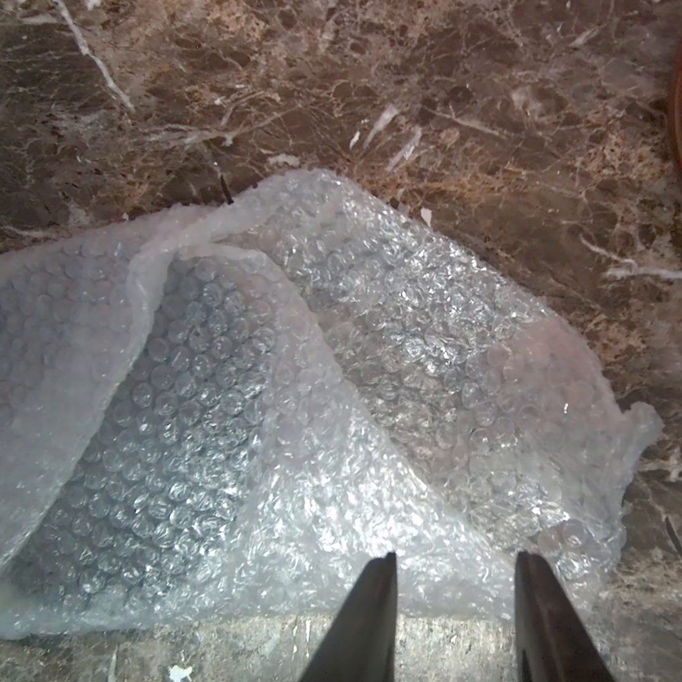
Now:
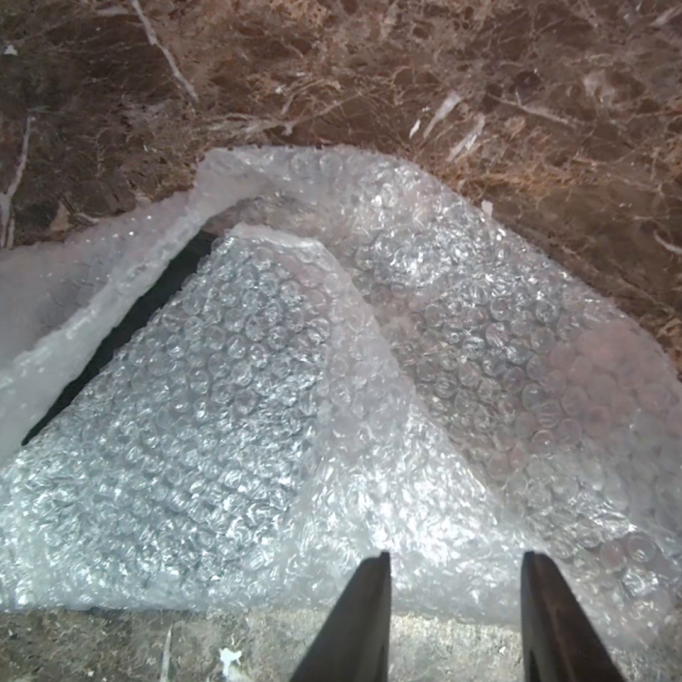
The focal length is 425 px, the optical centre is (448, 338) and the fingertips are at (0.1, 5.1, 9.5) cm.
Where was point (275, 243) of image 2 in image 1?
[219, 255]
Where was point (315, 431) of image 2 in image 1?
[260, 439]
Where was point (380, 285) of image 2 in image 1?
[320, 293]
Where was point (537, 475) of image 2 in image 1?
[477, 470]
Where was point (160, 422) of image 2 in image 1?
[102, 437]
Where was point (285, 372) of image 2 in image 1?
[230, 382]
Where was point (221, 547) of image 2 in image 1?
[166, 561]
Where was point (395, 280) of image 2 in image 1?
[336, 287]
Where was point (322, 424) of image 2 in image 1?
[268, 432]
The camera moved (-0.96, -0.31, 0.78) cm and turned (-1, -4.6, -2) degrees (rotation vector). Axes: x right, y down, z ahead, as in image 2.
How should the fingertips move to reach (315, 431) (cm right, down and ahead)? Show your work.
Same point in image 1: (260, 439)
Lens distortion: small
Without the rotation = (260, 439) rotated by (1, 4.6, 2) degrees = (297, 422)
Shift in x = 297 - 315 = -18 px
Pixels from centre = 297 - 448 = -151 px
Depth = (focal length * move right - pixels from centre * move ahead) / shift = (425 * (-0.96) - (-151) * 0.78) / (-18) = (-408 - (-117.78)) / (-18) = -290.22 / (-18) = 16.1 cm
Right of the camera: about -5.1 cm
Down from the camera: about 3.3 cm
From the fingertips = (right, down, depth) - fingertips = (-5.1, 3.3, 16.1) - (0.1, 5.1, 9.5) = (-5.2, -1.8, 6.6) cm
Is that point where the fingertips would close? no
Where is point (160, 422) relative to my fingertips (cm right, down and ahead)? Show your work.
Same point in image 1: (102, 437)
Lens distortion: small
Without the rotation = (102, 437) rotated by (1, 4.6, 2) degrees = (154, 413)
Shift in y = 413 - 422 = -9 px, too small to triangulate
Estimated depth: about 17.1 cm
Right of the camera: about -11.6 cm
Down from the camera: about 3.2 cm
From the fingertips = (right, down, depth) - fingertips = (-11.6, 3.2, 17.1) - (0.1, 5.1, 9.5) = (-11.7, -1.9, 7.6) cm
Is that point where the fingertips would close? no
